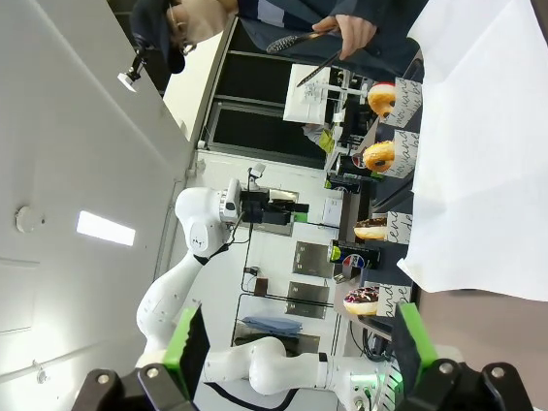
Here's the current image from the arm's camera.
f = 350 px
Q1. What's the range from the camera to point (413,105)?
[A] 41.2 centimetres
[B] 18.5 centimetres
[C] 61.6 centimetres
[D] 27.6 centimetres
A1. C

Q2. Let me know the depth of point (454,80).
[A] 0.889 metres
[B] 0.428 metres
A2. B

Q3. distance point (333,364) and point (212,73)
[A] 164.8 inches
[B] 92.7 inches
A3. A

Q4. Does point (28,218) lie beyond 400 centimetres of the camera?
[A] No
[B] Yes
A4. A

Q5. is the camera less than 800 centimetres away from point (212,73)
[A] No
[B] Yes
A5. B

